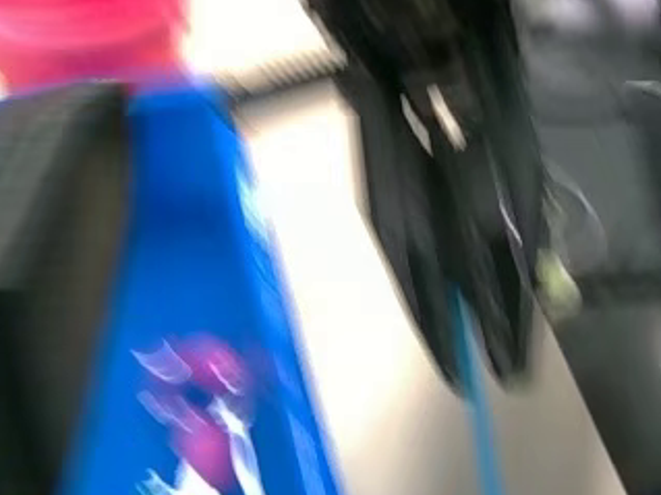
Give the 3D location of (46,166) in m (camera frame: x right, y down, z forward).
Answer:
(-0.024, -0.007, 0.067)

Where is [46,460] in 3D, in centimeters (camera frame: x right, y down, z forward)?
(-2.5, 1.8, 7.3)

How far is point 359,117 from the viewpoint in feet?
0.578

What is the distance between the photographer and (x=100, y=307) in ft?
0.272

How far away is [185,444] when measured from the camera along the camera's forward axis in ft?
0.937

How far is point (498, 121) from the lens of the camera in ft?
0.552

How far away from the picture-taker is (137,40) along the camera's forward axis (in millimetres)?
353

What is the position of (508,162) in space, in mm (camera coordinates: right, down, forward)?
(36, -18, 166)

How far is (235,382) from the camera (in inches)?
11.87

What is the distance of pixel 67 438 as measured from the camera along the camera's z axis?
0.076m

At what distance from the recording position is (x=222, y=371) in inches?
11.94

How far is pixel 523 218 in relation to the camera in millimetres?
163
